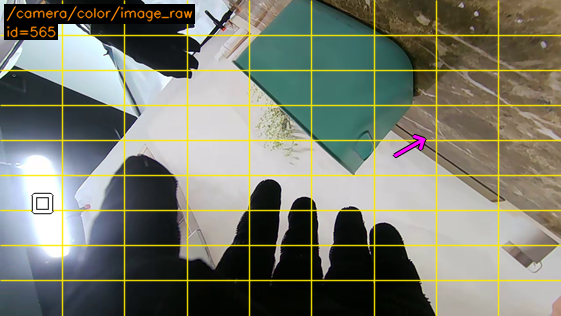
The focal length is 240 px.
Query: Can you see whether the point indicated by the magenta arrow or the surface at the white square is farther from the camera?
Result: the surface at the white square
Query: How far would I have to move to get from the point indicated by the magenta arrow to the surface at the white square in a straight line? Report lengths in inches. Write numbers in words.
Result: one hundred ten inches
